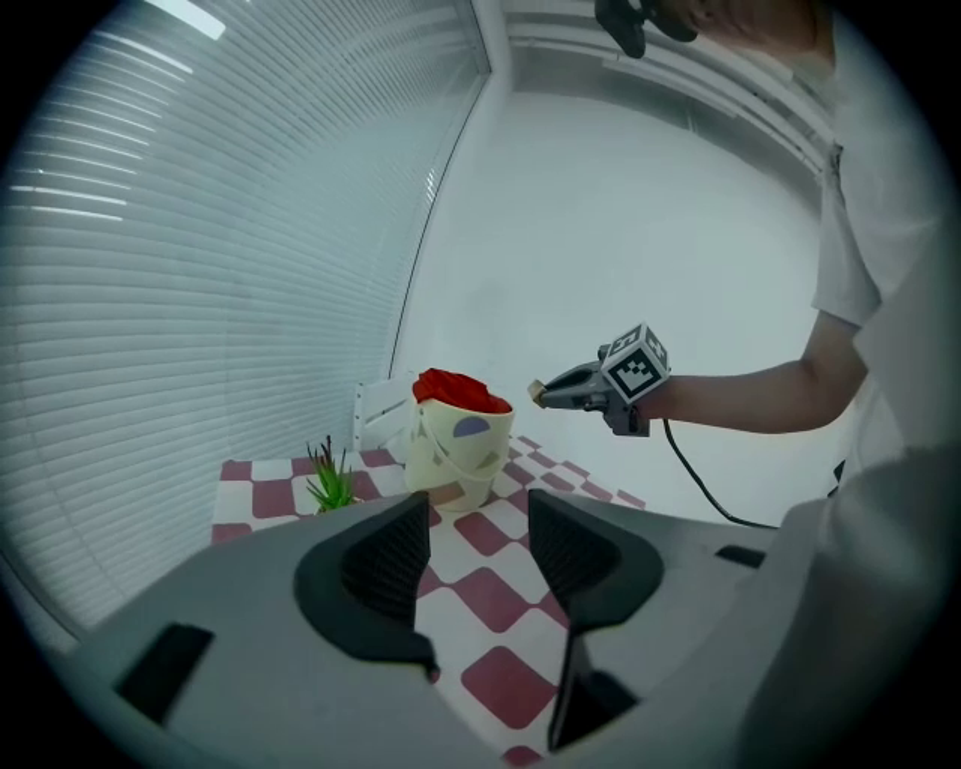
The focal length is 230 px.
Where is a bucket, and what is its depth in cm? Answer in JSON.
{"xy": [458, 446], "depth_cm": 32.9}
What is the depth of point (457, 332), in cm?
100.5
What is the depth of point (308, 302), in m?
0.42
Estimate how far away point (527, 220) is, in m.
0.83
